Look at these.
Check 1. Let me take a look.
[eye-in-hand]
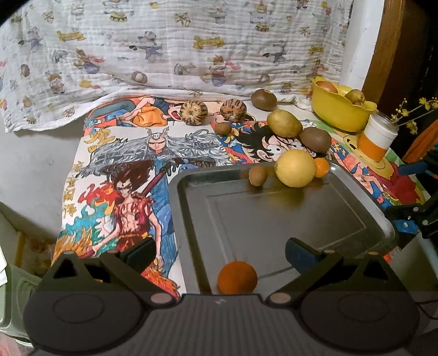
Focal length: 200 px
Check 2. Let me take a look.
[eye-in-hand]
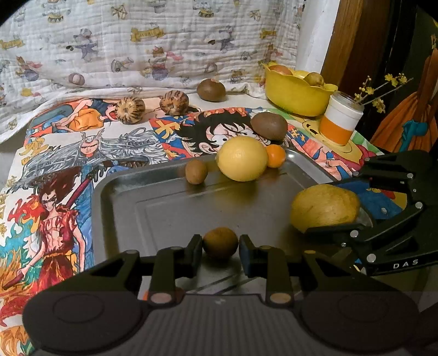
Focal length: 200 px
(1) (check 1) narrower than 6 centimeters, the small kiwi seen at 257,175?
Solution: yes
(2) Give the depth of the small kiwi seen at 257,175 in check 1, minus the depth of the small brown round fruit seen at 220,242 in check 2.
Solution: 12.3 centimeters
